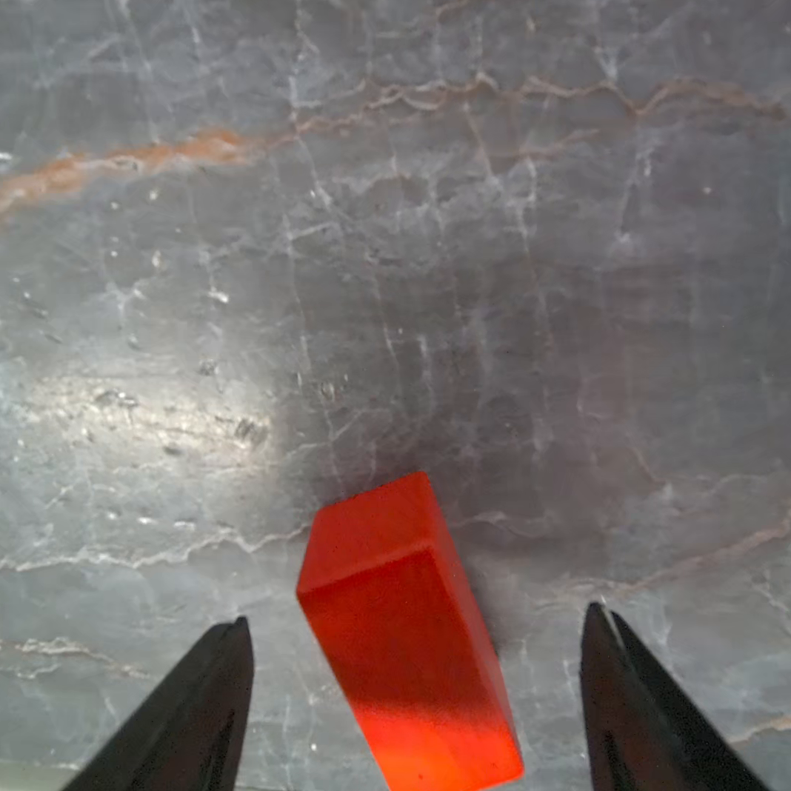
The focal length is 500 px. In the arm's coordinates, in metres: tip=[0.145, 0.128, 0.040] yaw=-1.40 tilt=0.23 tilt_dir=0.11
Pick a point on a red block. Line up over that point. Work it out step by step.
Red block: pixel (406, 643)
Spot straight below the gripper: (403, 652)
Gap right in the picture ≈ 0.000 m
Gap up in the picture ≈ 0.002 m
Picture right, in the arm's axes = (cos(yaw), sin(yaw)) = (cos(-1.40), sin(-1.40)) = (0.170, -0.985)
Picture up, in the arm's axes = (-sin(yaw), cos(yaw)) = (0.985, 0.170)
Move = gap right · picture right + gap up · picture up = 0.000 · (0.170, -0.985) + 0.002 · (0.985, 0.170) = (0.002, 0.000) m
New position = tip + move = (0.145, 0.128) + (0.002, 0.000) = (0.147, 0.128) m
Length of the move = √(0.002² + 0.000²) = 0.002 m
Lined up already (within 0.02 m)? 0.002 < 0.02, so yes
